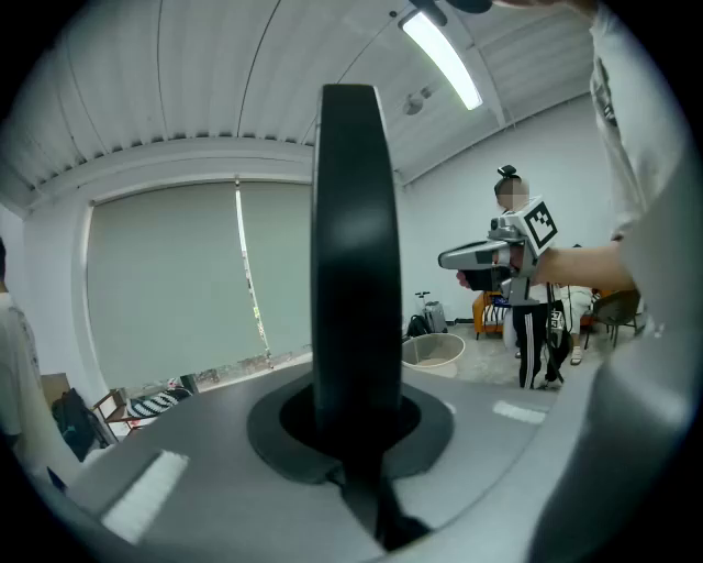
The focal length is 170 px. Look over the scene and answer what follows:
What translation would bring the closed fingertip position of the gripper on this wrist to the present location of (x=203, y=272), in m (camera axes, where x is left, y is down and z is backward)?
(1.308, -0.116, -1.091)

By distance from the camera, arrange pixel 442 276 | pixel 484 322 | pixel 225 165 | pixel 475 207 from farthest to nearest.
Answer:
1. pixel 442 276
2. pixel 475 207
3. pixel 484 322
4. pixel 225 165

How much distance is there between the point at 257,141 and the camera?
132.4 centimetres

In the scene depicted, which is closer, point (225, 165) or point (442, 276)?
point (225, 165)

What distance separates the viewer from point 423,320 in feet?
7.17

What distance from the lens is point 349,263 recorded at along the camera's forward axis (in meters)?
0.05

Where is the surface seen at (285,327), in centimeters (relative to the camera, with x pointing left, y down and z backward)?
(63.8, 47.7, -155.0)

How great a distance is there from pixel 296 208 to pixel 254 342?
151.1 centimetres

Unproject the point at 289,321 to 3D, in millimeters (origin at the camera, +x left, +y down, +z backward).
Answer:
(601, 427, -1583)

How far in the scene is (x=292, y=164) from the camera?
1662 millimetres

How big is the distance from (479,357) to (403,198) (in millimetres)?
2852

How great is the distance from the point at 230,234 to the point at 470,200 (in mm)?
3337

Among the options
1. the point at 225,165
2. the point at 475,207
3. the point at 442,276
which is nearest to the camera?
the point at 225,165

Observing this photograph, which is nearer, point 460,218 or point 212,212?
point 212,212

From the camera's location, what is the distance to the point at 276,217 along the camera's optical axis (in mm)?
1664

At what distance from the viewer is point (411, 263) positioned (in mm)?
2638

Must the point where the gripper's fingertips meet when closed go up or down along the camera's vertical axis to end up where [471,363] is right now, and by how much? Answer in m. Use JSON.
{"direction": "down", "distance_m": 0.896}

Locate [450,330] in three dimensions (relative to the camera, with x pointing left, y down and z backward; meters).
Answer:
(-1.682, 0.851, -2.433)

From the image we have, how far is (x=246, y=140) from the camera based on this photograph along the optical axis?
49.49 inches

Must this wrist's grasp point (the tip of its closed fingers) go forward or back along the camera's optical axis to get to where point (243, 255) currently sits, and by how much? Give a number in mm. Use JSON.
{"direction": "forward", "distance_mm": 1318}

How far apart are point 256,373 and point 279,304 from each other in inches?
31.00

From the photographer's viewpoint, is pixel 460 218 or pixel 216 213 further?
pixel 460 218

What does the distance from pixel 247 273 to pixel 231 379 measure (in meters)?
1.10

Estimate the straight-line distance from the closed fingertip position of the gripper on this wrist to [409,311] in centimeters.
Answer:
249.3

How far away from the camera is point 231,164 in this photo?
1286 mm

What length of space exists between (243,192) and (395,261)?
6.719 feet

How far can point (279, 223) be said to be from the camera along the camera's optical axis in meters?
1.68
